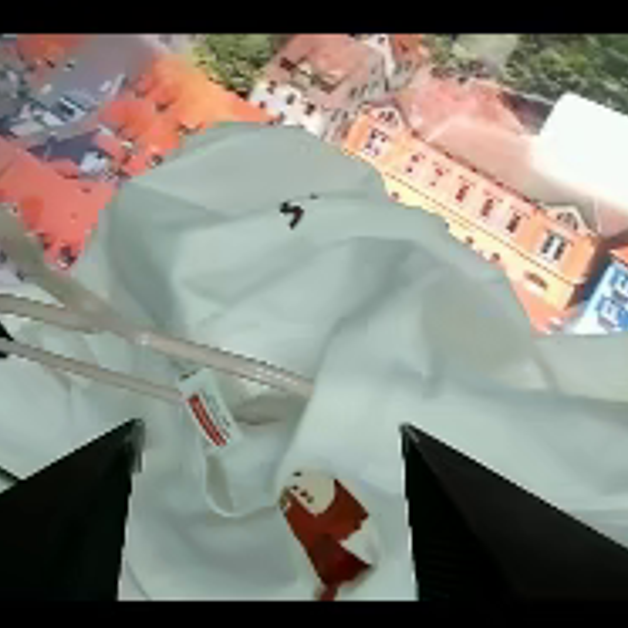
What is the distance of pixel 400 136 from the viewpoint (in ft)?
1.746

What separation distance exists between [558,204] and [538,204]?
0.012 m

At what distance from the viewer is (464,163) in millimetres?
523

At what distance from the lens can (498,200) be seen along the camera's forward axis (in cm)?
51.5

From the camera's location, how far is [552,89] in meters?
0.516

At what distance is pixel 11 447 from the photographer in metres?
0.553

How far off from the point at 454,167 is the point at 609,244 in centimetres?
10.9

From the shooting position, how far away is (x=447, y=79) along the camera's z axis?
1.744ft

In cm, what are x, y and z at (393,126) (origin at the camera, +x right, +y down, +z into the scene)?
(5.3, -12.6, 53.4)

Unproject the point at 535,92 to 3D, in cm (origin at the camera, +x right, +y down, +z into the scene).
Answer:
(14.1, -14.1, 51.7)

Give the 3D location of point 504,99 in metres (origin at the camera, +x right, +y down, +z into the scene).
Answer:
(0.123, -0.139, 0.522)

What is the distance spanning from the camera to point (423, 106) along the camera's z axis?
532mm

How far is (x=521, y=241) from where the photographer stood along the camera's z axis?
0.509m

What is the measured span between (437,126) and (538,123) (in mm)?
63

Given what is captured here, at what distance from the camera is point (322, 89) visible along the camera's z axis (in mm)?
548

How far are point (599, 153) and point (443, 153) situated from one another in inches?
3.73

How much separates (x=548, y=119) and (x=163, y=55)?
272mm

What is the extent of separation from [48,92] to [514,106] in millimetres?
335
